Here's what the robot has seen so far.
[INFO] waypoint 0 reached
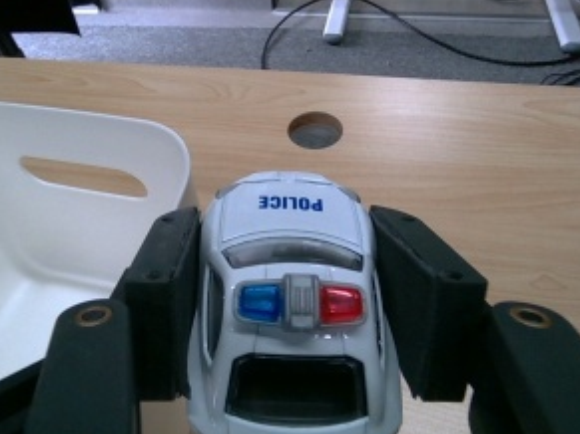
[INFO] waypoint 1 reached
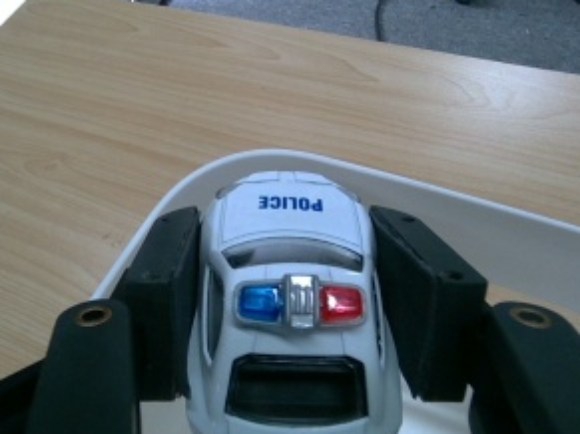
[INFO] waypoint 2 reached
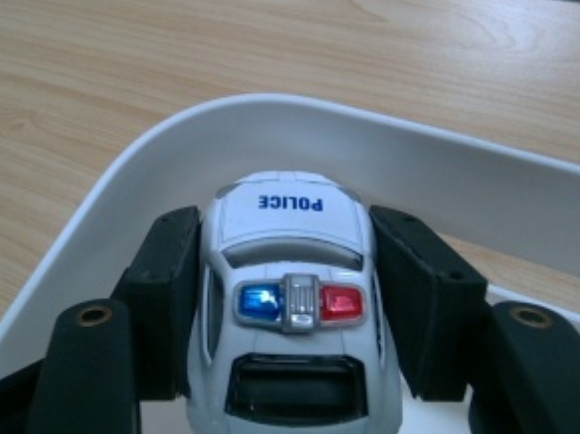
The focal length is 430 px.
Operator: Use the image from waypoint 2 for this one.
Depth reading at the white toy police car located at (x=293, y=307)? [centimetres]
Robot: about 8.0 centimetres
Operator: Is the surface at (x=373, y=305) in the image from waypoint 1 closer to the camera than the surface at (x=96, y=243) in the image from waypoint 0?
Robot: yes
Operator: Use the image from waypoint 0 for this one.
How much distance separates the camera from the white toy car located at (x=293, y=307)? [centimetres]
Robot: about 7.6 centimetres
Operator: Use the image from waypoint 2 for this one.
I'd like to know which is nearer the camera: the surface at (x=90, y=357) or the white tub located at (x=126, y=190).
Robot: the surface at (x=90, y=357)
